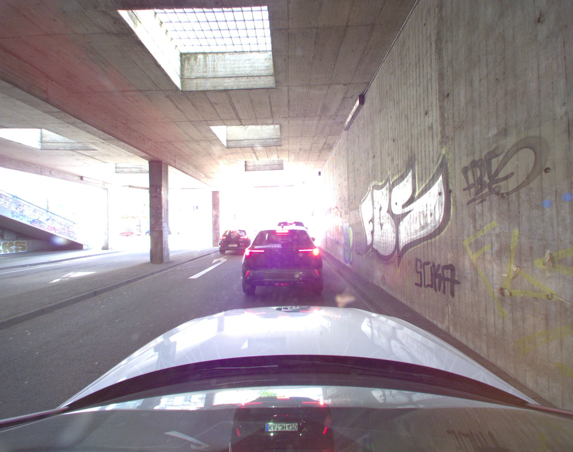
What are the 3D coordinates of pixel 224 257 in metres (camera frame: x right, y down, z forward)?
(-3.27, 1.61, 10.55)

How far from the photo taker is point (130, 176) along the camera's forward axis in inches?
534

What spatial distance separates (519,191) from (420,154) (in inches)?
62.3

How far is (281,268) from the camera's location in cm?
432

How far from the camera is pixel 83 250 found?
602 inches

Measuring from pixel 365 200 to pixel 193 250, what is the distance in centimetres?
1089

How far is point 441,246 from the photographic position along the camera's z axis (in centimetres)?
291

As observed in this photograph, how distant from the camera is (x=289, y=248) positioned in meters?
4.44

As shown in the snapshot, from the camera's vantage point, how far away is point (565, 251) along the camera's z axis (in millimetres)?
1601

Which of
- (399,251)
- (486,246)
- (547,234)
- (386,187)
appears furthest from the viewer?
(386,187)

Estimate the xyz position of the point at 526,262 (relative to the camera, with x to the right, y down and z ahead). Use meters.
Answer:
(2.07, 0.33, 1.88)

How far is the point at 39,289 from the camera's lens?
497cm

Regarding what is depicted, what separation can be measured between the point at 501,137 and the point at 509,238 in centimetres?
96

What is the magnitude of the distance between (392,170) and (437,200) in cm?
146

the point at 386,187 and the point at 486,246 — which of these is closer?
the point at 486,246

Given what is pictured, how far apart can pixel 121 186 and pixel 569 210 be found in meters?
21.8

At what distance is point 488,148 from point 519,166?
373 millimetres

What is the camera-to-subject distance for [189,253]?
1184 cm

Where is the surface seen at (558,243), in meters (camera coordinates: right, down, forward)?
(2.06, 0.14, 1.65)

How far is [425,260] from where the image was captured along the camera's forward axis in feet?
10.7

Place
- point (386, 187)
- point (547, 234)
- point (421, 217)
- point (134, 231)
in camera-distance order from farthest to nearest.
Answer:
point (134, 231) > point (386, 187) > point (421, 217) > point (547, 234)

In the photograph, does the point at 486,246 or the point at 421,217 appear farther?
the point at 421,217

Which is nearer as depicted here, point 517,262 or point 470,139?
point 517,262
